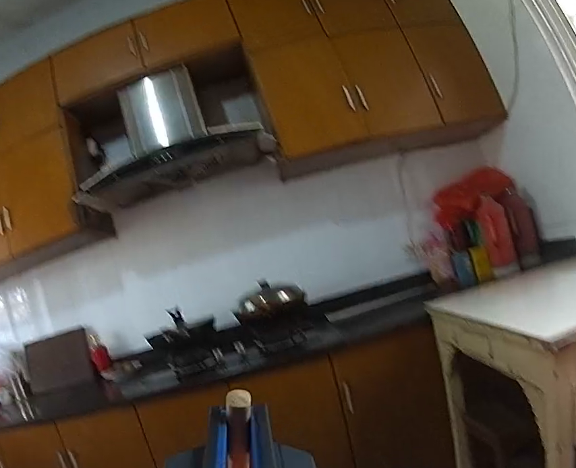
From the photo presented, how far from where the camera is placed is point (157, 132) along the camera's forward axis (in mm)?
1705

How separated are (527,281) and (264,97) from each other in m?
1.225

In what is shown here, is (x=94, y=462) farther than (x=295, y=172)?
No

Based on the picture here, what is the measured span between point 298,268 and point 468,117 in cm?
108.1

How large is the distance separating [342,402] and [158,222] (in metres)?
1.230

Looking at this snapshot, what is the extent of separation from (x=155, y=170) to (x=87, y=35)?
2.825 ft

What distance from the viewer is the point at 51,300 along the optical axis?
76.08 inches

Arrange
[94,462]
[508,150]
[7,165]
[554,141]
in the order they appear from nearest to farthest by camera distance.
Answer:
[94,462], [554,141], [7,165], [508,150]

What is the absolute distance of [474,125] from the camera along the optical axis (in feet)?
5.844

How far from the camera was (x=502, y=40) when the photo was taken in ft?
5.039

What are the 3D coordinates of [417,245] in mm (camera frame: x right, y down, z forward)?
(646, 40, 2003)

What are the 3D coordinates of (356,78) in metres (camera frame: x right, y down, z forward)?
(0.304, -0.681, 1.702)

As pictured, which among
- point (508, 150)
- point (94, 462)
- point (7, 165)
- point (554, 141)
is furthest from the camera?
point (508, 150)

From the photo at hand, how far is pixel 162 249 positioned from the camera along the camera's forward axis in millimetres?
1972

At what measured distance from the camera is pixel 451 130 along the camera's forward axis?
5.906 feet

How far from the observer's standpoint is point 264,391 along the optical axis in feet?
4.478

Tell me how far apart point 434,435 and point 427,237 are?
97.4 centimetres

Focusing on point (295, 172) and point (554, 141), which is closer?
point (554, 141)

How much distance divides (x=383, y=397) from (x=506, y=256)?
0.826 m

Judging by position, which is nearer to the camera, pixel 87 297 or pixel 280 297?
pixel 280 297

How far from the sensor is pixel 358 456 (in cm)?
135.4

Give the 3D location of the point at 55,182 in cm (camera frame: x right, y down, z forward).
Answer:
(-100.8, -26.9, 162.8)

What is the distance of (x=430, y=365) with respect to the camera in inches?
54.74
